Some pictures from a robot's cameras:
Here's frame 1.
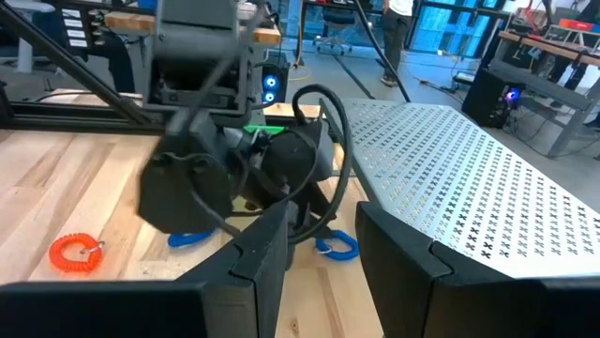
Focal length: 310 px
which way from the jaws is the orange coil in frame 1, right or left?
left
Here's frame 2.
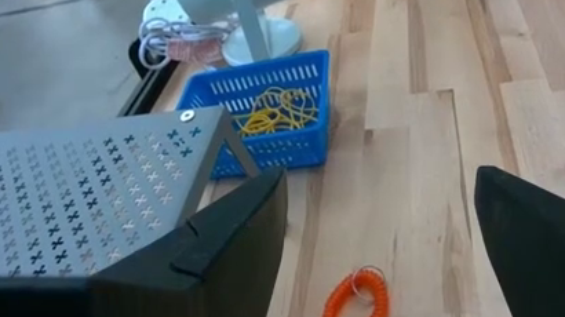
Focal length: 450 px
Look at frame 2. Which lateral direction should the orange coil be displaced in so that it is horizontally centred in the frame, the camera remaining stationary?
left
